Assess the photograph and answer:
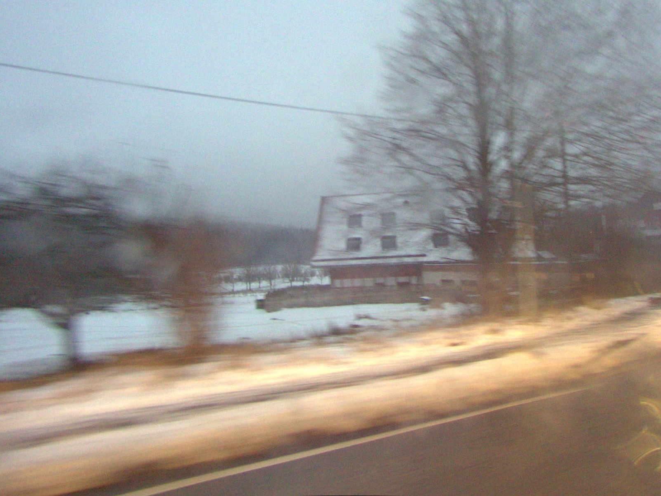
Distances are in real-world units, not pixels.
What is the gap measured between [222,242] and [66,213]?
21.8 ft

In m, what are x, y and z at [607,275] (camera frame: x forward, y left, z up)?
(18.50, -13.06, -1.24)

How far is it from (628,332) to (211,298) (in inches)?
335

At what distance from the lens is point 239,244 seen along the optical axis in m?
6.96

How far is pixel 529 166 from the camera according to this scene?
12.3 metres

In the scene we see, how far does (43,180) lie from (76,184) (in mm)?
1186

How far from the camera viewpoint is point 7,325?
6090 millimetres

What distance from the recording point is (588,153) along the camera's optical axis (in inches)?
376

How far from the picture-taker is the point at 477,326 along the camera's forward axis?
28.1ft

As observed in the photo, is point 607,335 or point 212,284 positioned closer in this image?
point 212,284

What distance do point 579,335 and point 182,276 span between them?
7.61 m

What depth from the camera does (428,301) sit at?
24.9m

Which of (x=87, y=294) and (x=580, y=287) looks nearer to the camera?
(x=87, y=294)

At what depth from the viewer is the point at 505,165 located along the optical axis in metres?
12.9

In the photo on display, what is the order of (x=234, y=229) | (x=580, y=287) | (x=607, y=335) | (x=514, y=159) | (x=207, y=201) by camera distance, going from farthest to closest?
1. (x=580, y=287)
2. (x=514, y=159)
3. (x=607, y=335)
4. (x=234, y=229)
5. (x=207, y=201)

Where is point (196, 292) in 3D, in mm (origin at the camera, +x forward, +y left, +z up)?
(6806, 2186, -707)

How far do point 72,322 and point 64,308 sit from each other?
0.46 meters

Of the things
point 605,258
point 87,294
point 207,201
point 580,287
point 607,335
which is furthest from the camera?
point 605,258

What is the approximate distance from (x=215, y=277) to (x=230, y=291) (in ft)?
1.17

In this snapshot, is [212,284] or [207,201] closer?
[207,201]

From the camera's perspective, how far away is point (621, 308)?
39.0ft

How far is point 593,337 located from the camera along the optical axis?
771 cm

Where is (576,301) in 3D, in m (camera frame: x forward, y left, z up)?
(12.29, -7.67, -1.59)
